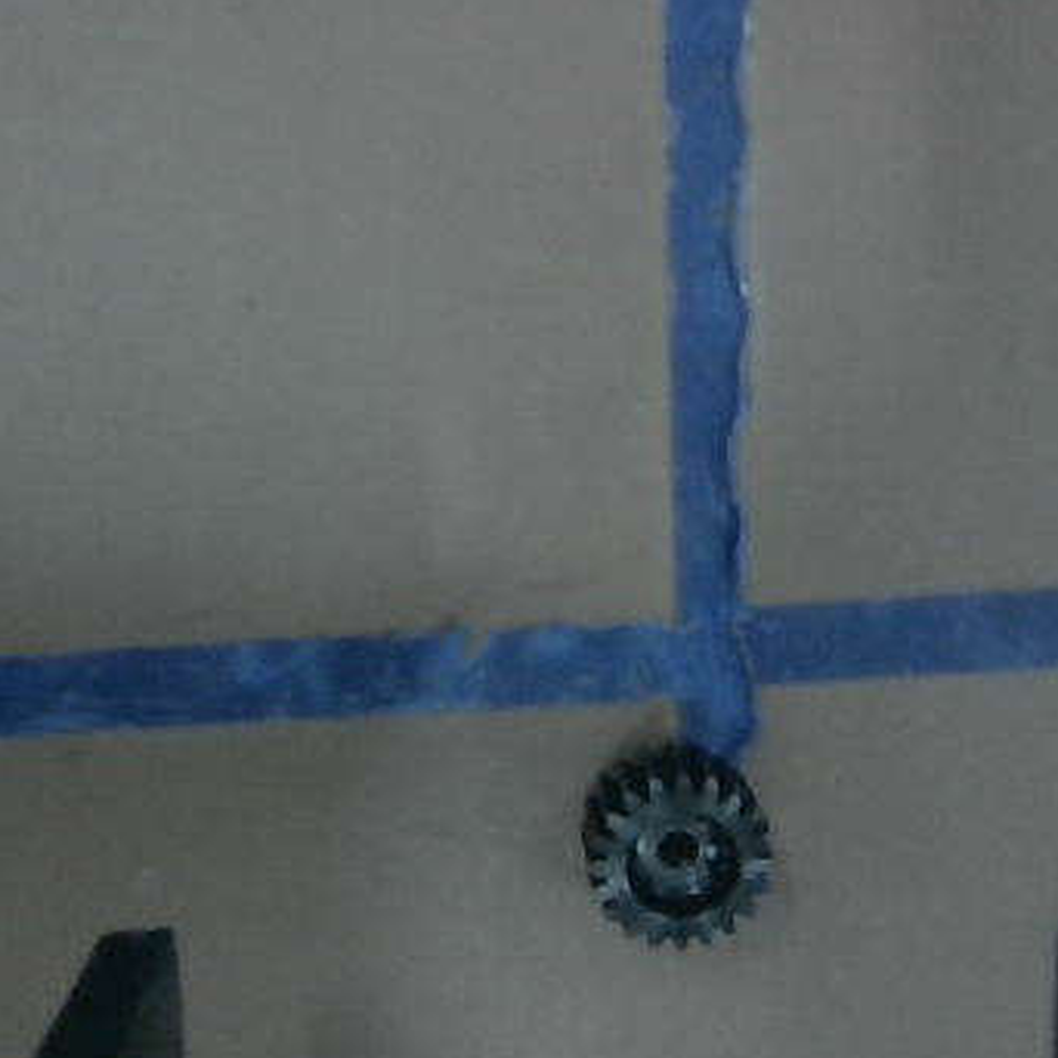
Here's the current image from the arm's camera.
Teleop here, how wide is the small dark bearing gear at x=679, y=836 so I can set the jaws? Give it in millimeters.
22 mm
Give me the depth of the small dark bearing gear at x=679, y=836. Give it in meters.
0.170 m
